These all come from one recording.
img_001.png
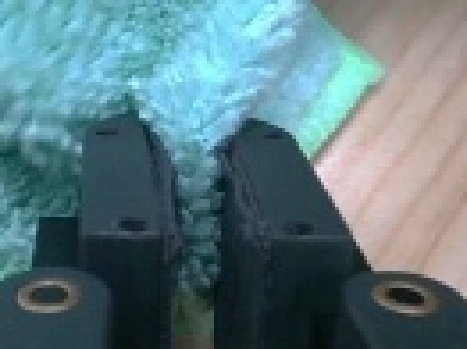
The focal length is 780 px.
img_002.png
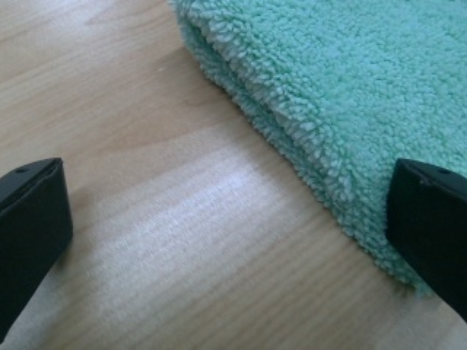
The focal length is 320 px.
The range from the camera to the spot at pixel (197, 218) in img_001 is 96 mm.
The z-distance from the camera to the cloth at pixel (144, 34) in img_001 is 102 mm.
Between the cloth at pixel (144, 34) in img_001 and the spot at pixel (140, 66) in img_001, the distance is 4 mm.
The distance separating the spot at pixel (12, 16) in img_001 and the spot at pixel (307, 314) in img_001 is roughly 51 mm.
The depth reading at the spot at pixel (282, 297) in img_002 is 91 mm.
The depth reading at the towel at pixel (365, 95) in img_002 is 93 mm.
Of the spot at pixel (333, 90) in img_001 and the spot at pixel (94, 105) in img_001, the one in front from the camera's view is the spot at pixel (94, 105) in img_001.
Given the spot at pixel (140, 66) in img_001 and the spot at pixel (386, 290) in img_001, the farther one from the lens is the spot at pixel (140, 66) in img_001.
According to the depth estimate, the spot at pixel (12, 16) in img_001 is 95 mm from the camera.
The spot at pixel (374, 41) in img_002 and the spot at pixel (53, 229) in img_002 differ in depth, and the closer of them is the spot at pixel (53, 229) in img_002.
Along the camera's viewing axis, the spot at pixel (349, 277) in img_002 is 96 mm out.
